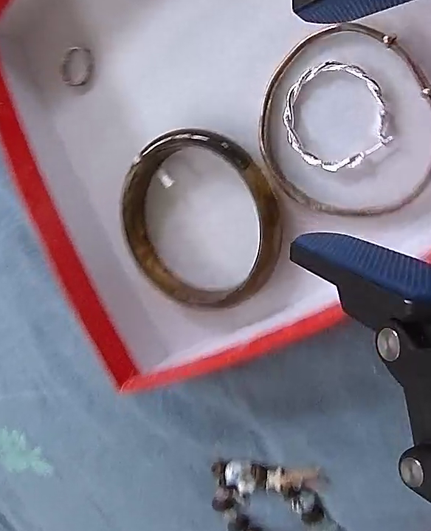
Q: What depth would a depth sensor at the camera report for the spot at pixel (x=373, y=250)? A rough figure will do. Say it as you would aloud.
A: ten centimetres
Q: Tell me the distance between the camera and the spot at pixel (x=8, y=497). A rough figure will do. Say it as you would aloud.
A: thirty-nine centimetres
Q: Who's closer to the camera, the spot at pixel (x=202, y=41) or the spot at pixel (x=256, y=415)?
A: the spot at pixel (x=202, y=41)
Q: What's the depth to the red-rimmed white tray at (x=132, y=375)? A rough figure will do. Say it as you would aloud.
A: twenty centimetres
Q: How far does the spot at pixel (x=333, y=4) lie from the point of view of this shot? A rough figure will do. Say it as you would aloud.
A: nine centimetres
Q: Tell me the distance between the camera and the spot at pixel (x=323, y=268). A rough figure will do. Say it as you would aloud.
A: eleven centimetres
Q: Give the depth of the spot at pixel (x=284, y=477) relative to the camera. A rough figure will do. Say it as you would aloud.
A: twenty centimetres
